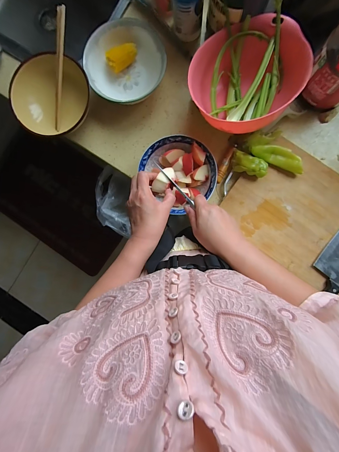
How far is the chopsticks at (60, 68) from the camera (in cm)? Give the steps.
Edges: (61, 4), (59, 128)
Actual size ≈ 27.3 cm
Size in the image = √((61 - 59)² + (128 - 4)²) = 124 px
Focal length ≈ 230 px
Distance = focal length · actual size / size in the image = 230 · 27.3 / 124 = 50.6 cm
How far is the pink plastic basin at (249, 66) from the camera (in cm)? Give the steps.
Edges: (195, 105), (307, 41)
Actual size ≈ 26.7 cm
Size in the image = √((307 - 195)² + (105 - 41)²) = 129 px
Distance = focal length · actual size / size in the image = 230 · 26.7 / 129 = 47.6 cm
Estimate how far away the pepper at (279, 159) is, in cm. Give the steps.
Edges: (251, 148), (303, 168)
Actual size ≈ 12.3 cm
Size in the image = √((303 - 251)² + (168 - 148)²) = 56 px
Distance = focal length · actual size / size in the image = 230 · 12.3 / 56 = 50.5 cm
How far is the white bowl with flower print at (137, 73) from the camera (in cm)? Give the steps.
Edges: (124, 17), (124, 104)
Actual size ≈ 20.1 cm
Size in the image = 104 - 17 = 87 px
Distance = focal length · actual size / size in the image = 230 · 20.1 / 87 = 53.1 cm
